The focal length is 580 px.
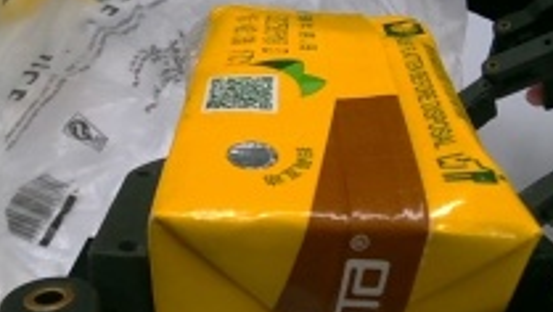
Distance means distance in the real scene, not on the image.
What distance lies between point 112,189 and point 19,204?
1.76 inches

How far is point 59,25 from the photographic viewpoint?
0.305m

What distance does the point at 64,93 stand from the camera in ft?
0.998

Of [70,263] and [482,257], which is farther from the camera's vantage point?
[70,263]

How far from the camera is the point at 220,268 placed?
68 millimetres

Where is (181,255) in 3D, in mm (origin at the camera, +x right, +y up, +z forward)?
(-11, -12, 67)

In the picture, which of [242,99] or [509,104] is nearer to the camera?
[242,99]

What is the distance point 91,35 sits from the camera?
332 millimetres

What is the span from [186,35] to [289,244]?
12.11 inches

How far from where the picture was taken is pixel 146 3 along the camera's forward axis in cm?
35.3

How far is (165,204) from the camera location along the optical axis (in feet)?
0.217

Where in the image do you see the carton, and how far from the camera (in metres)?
(340, 263), 0.068 metres

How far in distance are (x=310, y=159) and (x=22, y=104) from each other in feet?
0.876

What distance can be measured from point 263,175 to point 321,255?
0.041 feet

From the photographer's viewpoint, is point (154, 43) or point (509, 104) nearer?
point (154, 43)

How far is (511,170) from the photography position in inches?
14.24

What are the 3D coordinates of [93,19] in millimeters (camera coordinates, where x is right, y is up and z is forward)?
(-106, 79, 333)

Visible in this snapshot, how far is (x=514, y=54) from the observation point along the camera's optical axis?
0.862 ft

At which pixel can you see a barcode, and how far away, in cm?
(38, 202), 26.9 cm
